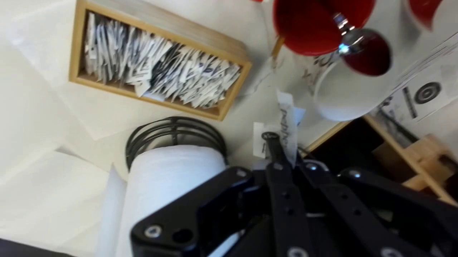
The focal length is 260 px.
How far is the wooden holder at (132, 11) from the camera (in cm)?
26.1
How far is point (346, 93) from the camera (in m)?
0.28
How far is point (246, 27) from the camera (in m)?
0.33
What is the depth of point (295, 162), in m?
0.14
